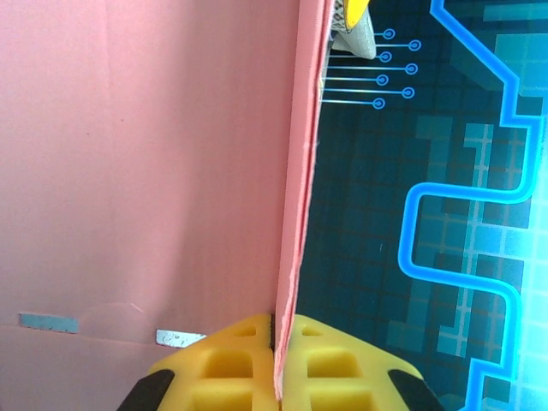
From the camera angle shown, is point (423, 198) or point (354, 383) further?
point (423, 198)

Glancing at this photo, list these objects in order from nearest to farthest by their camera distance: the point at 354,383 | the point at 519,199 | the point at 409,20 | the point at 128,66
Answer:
1. the point at 354,383
2. the point at 128,66
3. the point at 519,199
4. the point at 409,20

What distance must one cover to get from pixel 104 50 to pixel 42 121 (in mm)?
27

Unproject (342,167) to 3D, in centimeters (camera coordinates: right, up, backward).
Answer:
(9.9, 6.2, -49.7)

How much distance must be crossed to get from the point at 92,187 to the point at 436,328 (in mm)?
460

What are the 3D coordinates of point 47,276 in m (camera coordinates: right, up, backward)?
(-0.071, -0.021, -0.104)

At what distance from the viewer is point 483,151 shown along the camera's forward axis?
44.7 centimetres

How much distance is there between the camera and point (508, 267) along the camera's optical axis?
1.386ft

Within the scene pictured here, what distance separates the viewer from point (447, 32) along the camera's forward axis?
0.478 meters

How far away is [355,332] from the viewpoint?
0.465m

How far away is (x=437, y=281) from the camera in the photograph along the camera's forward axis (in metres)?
0.444

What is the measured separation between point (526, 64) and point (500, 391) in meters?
0.424

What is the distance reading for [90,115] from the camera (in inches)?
3.75

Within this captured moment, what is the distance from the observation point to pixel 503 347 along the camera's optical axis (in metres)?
0.414

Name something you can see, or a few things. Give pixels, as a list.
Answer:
- smooth upright box panel (154, 171)

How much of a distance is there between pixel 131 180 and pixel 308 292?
421 mm

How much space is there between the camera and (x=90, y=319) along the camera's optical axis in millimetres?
108

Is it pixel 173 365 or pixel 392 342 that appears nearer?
pixel 173 365
